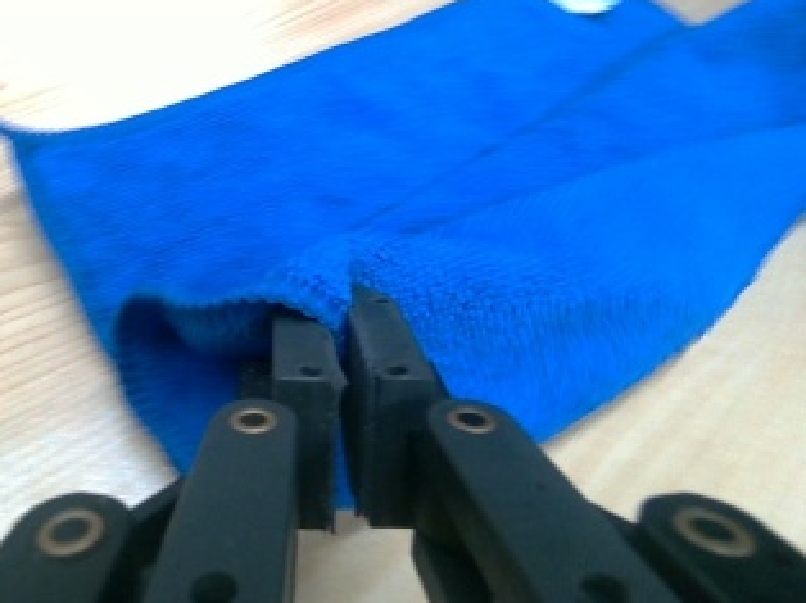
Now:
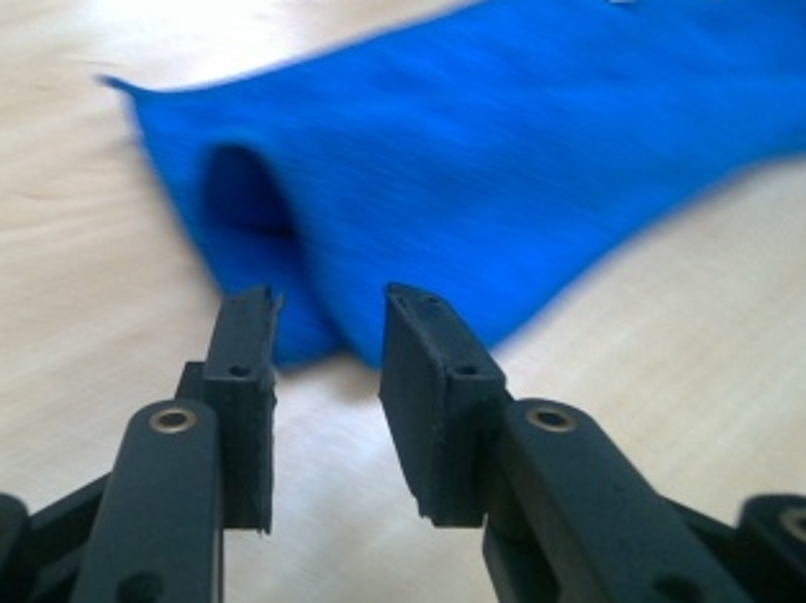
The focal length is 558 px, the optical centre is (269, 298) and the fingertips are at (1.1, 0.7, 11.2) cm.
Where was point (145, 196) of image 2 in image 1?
[38, 276]
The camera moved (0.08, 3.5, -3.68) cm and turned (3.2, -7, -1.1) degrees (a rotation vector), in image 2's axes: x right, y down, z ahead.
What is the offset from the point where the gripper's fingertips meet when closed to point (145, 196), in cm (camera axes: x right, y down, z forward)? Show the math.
Same point in image 1: (38, 276)
Lens distortion: small
With the camera's turn undone = (38, 276) rotated by (-3.2, 7, 1.1) degrees = (115, 304)
Disparity in y = 304 - 196 = 108 px
Pixels from centre = 304 - 298 = 6 px
Depth = (focal length * move down - pixels from centre * move ahead) / disparity = (558 * 3.5 - 6 * (-3.68)) / 108 = (1953 - (-22.08)) / 108 = 1975.08 / 108 = 18.3 cm
Right of the camera = (x - centre x) * depth / focal length = (145 - 269) * 18.3 / 558 = -4.1 cm
Down from the camera = (y - centre y) * depth / focal length = (196 - 298) * 18.3 / 558 = -3.3 cm
From the fingertips = (right, down, depth) - fingertips = (-4.1, -3.3, 18.3) - (1.1, 0.7, 11.2) = (-5.2, -4.0, 7.1) cm
Is that point where the fingertips would close? no
